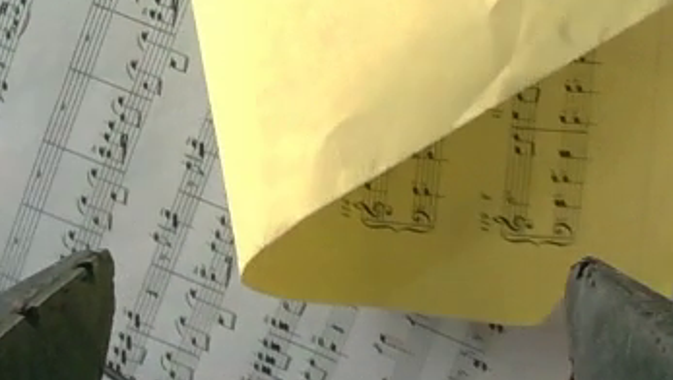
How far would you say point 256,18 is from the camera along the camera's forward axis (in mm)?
178

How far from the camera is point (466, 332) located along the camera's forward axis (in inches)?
9.94

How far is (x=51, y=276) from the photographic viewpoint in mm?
126

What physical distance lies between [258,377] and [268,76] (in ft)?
0.387

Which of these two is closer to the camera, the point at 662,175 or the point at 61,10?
the point at 662,175

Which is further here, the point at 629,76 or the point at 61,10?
the point at 61,10

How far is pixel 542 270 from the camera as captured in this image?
23.8 cm

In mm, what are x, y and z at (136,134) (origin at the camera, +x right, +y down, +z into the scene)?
(-61, -17, 259)

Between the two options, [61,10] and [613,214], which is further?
[61,10]

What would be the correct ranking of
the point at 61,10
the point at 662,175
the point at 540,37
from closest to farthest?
the point at 540,37
the point at 662,175
the point at 61,10

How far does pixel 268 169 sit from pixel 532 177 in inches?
3.69

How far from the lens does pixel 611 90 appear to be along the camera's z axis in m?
0.236

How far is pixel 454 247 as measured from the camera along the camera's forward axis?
0.800 feet

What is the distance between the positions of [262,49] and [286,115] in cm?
1.6

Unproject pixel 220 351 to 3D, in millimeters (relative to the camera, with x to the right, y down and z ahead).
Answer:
(-36, 50, 263)

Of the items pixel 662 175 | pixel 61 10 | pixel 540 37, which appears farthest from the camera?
pixel 61 10

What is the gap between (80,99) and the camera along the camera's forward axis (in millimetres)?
259

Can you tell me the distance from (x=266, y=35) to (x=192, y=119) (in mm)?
85

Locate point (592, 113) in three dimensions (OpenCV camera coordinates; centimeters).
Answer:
(7.3, -2.2, 23.7)

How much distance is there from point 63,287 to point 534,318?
0.153 m

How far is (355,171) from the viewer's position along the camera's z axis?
16.3cm

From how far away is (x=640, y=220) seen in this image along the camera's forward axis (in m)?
0.228
